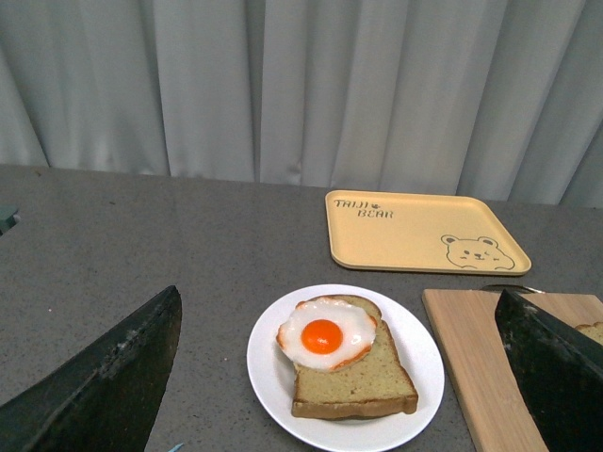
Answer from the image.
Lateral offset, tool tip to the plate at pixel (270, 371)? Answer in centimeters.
4.0 left
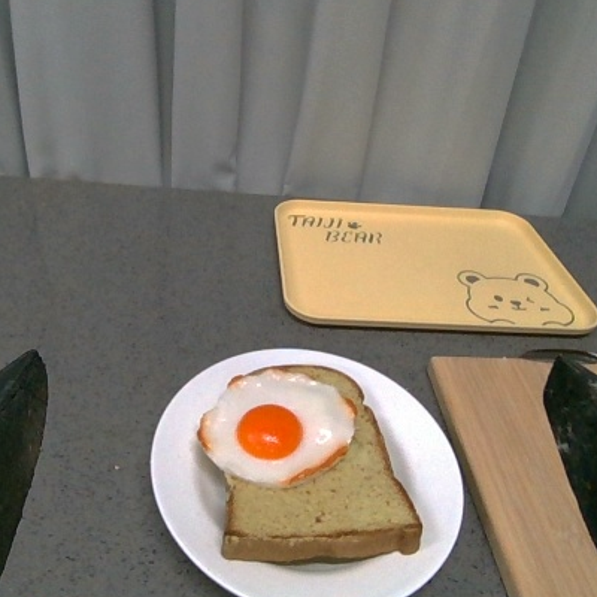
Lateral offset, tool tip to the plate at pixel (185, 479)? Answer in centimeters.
4.2 left
